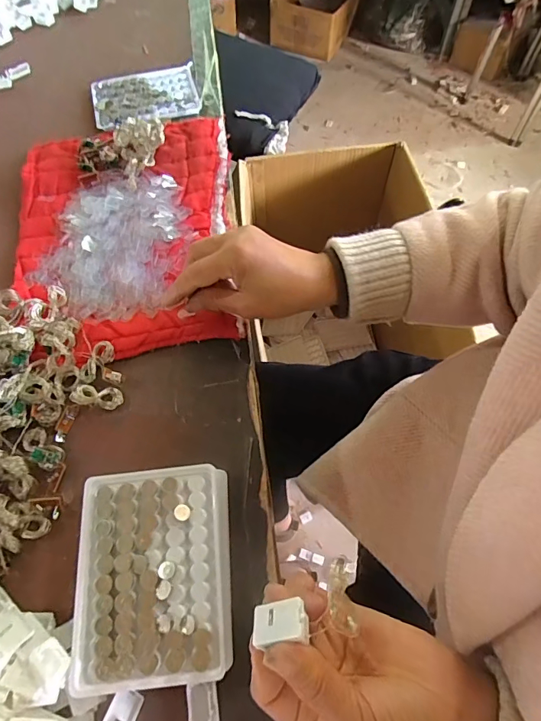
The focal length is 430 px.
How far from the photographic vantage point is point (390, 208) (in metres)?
0.899

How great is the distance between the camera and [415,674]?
0.225 m

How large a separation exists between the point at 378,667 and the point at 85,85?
0.699 metres

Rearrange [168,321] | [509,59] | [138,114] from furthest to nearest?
[509,59] → [138,114] → [168,321]

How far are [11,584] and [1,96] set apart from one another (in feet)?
1.967

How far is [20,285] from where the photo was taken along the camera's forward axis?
425 mm

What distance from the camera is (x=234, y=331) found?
39.2cm

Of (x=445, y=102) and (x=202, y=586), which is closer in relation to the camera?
(x=202, y=586)

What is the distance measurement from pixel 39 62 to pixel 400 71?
1.625m

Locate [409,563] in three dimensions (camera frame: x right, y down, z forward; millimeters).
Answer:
(118, 172, 363)

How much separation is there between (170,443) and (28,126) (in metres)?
0.473

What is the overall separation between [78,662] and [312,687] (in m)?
0.155

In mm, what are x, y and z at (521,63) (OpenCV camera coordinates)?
(969, -1146, 1650)

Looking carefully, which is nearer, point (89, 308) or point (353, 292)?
point (353, 292)

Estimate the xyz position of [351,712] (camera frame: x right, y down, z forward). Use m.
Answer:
(0.038, 0.168, 0.203)

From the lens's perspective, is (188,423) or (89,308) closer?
(188,423)

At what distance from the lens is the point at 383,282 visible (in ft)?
1.128

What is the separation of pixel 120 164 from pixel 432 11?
189.0cm

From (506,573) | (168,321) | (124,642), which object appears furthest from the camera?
(168,321)

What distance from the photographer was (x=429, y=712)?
0.209m

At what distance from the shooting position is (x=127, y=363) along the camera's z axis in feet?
1.266

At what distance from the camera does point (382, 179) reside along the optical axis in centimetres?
85.5

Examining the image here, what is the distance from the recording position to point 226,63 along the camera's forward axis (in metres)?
0.866
